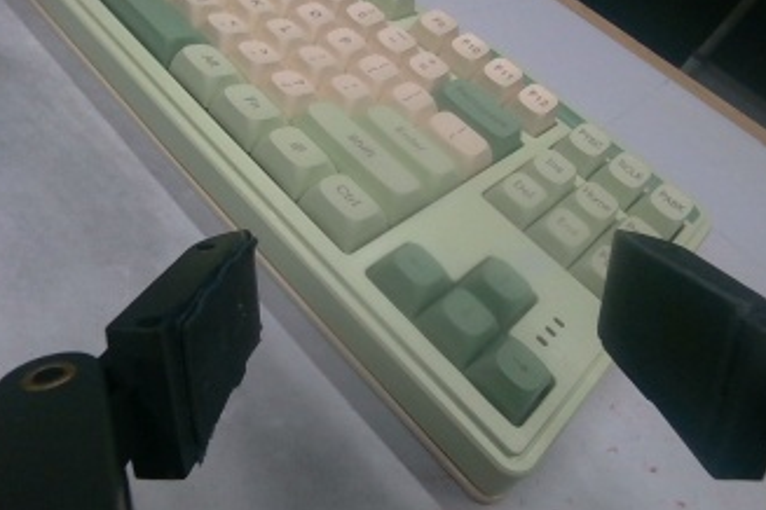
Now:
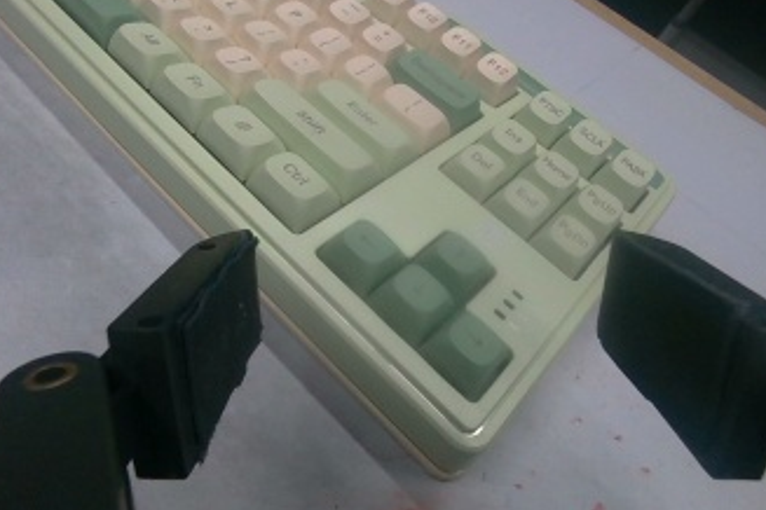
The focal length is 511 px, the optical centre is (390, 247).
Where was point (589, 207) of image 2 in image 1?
hidden
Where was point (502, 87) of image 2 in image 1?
[542, 118]
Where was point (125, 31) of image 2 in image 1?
[187, 52]
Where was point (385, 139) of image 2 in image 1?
[431, 164]
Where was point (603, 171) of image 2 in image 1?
[640, 204]
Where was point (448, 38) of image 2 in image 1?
[491, 68]
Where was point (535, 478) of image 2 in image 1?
[572, 506]
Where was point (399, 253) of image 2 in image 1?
[446, 277]
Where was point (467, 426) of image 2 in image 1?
[511, 450]
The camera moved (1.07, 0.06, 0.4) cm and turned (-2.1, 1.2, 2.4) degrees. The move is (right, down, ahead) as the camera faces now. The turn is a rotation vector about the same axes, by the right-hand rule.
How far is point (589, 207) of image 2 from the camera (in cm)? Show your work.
Same point in image 1: hidden, so can't triangulate
Depth by eye ≈ 17.0 cm
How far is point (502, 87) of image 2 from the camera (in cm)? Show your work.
Same point in image 1: (542, 118)
Lens distortion: small
With the camera's turn undone = (542, 118) rotated by (2.1, -1.2, -2.4) degrees = (526, 93)
Disparity in x = 526 − 502 = 24 px
Pixels from centre = 526 − 390 = 136 px
Depth = (focal length × move right − pixels from centre × move ahead) ÷ disparity = (511 × 1.07 − 136 × 0.4) ÷ 24 = (546.77 − 54.4) ÷ 24 = 492.37 ÷ 24 = 20.5 cm
